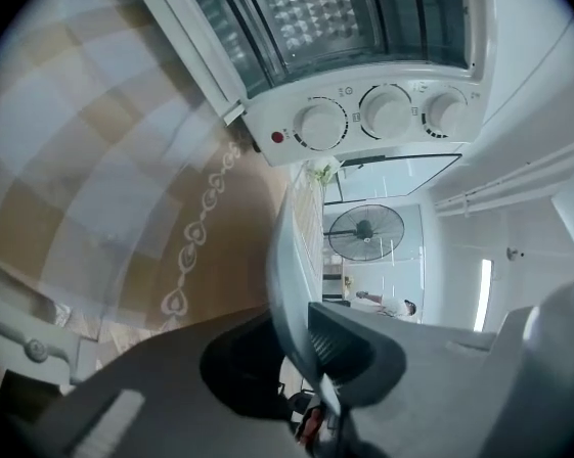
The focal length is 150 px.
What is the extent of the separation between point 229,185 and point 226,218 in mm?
33

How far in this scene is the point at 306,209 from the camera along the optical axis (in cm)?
40.6

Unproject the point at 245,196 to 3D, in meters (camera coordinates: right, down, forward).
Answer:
(-0.046, -0.035, 0.166)

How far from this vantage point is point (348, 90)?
0.094 metres

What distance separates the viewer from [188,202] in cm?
10.2

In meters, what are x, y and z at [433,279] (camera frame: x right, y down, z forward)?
(2.831, 1.006, 2.207)

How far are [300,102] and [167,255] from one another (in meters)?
0.154

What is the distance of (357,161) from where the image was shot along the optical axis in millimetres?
854

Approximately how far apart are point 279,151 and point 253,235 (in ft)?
0.322

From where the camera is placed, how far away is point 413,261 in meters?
2.400

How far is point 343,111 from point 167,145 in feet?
0.466

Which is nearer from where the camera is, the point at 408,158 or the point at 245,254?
the point at 245,254

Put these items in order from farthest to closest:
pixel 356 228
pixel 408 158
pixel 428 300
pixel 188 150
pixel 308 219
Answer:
pixel 428 300 → pixel 356 228 → pixel 408 158 → pixel 308 219 → pixel 188 150

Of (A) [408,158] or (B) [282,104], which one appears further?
(A) [408,158]

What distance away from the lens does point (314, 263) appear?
1.415 ft

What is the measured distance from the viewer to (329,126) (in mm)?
112

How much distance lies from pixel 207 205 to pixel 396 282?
3.414 m

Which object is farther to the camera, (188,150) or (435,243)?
(435,243)

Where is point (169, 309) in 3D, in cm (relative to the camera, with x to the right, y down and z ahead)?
(-7.4, 5.0, 7.8)

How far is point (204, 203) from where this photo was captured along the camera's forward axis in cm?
11.5

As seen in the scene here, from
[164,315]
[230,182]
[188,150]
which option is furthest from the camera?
[230,182]

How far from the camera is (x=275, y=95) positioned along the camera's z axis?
0.364ft

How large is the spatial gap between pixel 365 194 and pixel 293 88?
180.2cm
